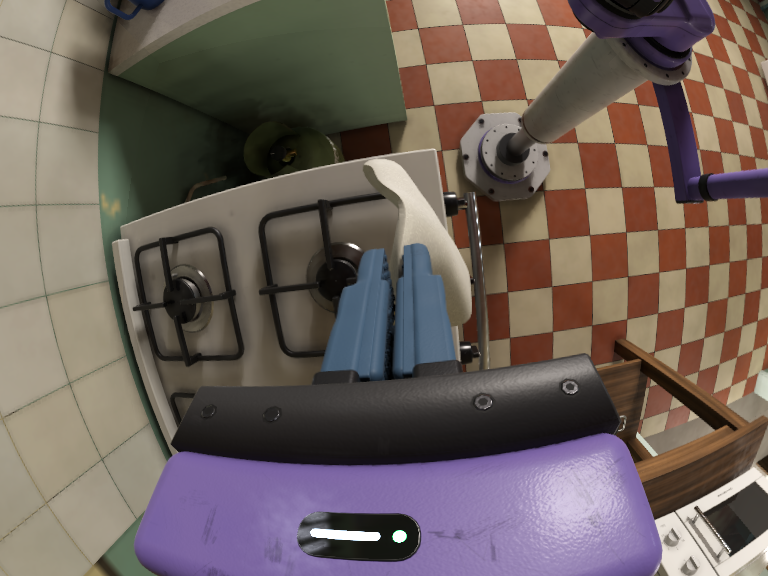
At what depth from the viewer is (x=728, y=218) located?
106.6cm

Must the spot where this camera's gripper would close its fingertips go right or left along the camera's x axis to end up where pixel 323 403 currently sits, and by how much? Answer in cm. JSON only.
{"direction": "left", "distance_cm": 1.9}

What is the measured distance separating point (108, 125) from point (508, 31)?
1514 mm

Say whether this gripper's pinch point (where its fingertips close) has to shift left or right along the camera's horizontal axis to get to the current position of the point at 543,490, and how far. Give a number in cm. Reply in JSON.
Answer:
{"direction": "right", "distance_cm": 1.7}

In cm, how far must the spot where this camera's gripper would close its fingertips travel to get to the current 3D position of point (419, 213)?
5.1

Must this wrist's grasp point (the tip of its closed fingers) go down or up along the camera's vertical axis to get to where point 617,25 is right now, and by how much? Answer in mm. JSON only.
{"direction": "up", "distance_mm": 251}

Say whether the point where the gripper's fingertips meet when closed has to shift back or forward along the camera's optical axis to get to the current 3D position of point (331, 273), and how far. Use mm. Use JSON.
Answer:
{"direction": "forward", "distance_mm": 278}

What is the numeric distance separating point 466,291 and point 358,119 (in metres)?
1.123

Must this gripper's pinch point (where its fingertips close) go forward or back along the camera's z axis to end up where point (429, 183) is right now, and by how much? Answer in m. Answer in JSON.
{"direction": "forward", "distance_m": 0.268}

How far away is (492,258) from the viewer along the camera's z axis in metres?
1.286

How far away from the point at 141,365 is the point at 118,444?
6.53 inches

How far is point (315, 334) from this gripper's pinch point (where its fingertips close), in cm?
35.0

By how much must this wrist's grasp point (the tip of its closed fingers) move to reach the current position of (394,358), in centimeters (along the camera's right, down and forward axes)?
(-0.4, 2.6, -6.4)

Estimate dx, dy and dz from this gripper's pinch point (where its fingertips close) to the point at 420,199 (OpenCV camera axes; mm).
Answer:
(19, -56, 78)

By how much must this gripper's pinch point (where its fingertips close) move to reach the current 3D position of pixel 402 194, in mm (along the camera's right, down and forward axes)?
(5, -52, 50)

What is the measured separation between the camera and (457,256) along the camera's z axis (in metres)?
0.252

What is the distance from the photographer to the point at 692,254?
44.96 inches

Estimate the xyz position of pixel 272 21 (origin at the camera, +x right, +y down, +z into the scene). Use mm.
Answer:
(-215, -515, 472)

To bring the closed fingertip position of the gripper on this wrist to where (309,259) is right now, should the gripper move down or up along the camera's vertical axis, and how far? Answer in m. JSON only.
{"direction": "up", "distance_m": 0.033}

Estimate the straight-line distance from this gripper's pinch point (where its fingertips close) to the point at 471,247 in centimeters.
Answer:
43.8
